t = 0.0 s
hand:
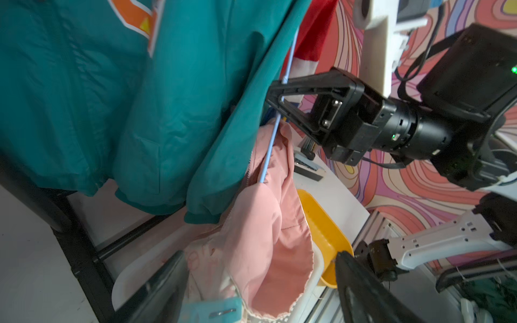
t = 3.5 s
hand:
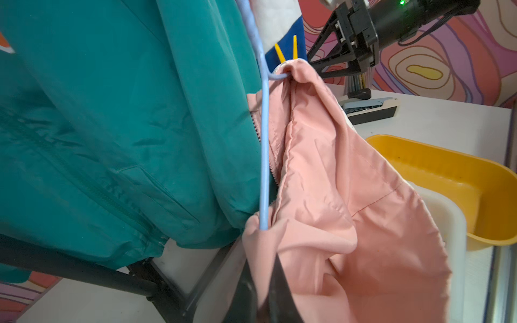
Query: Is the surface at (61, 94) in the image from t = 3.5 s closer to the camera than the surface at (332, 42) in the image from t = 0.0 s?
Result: yep
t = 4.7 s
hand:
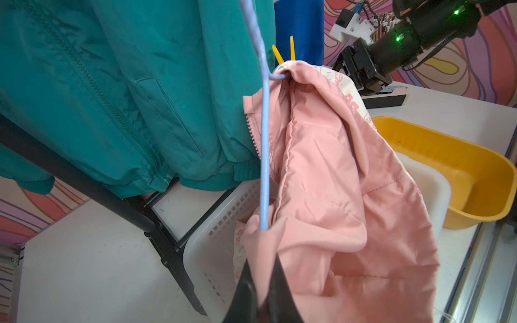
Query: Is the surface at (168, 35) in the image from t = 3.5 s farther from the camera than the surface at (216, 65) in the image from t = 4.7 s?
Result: nope
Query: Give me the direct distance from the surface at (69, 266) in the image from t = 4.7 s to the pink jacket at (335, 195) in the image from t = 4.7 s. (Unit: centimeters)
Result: 58.6cm
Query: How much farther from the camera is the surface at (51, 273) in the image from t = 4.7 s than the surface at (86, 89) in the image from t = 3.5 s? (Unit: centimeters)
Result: 26.8cm
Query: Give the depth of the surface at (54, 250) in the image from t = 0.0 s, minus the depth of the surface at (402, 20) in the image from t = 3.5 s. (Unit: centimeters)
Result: 10.6cm
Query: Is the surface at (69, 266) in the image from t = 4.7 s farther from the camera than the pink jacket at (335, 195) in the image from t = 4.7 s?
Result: yep
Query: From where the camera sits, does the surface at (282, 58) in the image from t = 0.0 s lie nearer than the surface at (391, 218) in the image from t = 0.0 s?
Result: yep
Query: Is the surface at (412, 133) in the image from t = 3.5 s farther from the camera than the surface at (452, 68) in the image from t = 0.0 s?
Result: yep
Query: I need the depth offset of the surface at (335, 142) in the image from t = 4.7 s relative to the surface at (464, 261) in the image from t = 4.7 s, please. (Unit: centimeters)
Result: -12.4cm
